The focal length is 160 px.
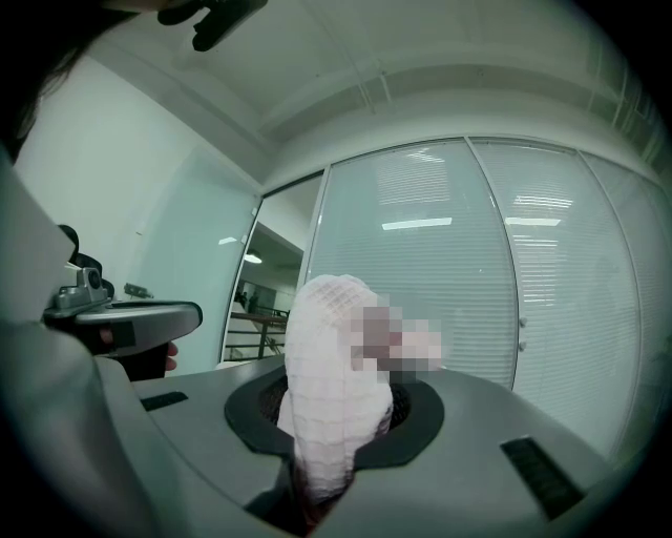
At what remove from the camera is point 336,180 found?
1.138 metres

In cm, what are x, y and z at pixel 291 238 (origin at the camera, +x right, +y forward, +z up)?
(-67.5, 226.3, 44.4)

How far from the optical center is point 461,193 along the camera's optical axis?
66.3 cm

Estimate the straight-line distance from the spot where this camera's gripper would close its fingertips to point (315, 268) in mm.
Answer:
853

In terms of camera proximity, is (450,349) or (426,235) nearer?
(450,349)

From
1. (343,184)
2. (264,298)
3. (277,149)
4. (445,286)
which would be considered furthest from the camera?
(264,298)

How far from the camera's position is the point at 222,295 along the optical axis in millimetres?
1261

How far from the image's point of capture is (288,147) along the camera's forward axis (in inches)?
72.02

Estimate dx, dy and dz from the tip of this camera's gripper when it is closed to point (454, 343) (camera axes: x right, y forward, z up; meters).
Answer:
(0.469, 0.402, -0.244)

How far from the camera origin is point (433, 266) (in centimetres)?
64.3

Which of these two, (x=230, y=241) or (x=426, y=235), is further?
(x=230, y=241)

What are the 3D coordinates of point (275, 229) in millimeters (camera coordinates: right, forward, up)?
(-835, 2041, 524)

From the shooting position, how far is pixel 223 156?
1227 mm

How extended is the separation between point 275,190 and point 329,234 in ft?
3.481

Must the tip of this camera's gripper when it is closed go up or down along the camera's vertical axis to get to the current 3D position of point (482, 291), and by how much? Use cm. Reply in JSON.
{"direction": "down", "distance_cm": 4.3}

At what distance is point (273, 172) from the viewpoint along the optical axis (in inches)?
67.53

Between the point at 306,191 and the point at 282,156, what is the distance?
58.5cm

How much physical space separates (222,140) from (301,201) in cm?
138.4

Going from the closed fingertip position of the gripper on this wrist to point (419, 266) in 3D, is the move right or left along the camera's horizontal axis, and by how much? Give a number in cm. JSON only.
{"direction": "right", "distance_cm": 38.1}

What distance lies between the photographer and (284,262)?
3.879 metres

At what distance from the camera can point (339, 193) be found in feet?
3.507

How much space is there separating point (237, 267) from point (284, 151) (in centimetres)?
166.9

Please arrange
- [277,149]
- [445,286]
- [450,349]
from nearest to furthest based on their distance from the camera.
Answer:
[450,349], [445,286], [277,149]

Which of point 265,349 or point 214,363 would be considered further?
point 265,349

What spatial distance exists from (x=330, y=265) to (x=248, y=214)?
1217 millimetres

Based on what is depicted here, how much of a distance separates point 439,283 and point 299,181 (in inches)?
57.30

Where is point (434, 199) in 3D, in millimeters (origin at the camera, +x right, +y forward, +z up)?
(518, 730, 369)
